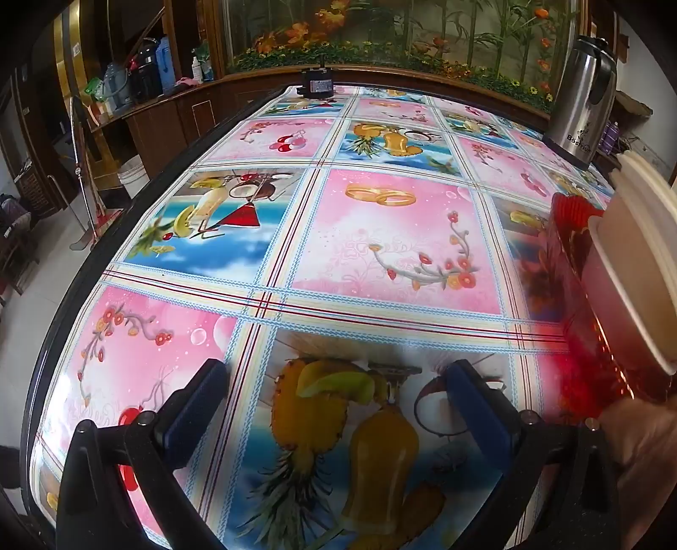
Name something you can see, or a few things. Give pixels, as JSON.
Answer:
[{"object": "red plate", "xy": [593, 339]}]

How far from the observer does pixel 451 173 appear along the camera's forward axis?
21.9 centimetres

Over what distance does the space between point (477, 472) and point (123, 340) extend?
0.20 m

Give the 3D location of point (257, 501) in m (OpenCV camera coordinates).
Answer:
(-0.033, 0.089, 0.075)

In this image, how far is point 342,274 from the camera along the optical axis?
5.73 inches

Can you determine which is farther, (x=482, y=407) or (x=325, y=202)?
(x=325, y=202)

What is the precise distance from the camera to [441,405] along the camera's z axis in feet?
0.34

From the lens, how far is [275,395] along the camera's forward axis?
106mm

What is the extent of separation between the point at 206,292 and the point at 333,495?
0.408ft

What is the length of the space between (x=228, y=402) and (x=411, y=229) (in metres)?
0.15

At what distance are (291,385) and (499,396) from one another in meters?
0.09

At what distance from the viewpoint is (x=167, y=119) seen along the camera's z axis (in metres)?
0.91

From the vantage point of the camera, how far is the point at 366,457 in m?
0.09

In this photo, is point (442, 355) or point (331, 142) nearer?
point (442, 355)

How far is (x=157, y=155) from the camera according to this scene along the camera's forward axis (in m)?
1.09

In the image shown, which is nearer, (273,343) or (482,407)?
(482,407)

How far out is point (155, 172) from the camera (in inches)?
46.64

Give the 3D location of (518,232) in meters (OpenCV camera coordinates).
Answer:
(0.147, -0.043, 0.172)
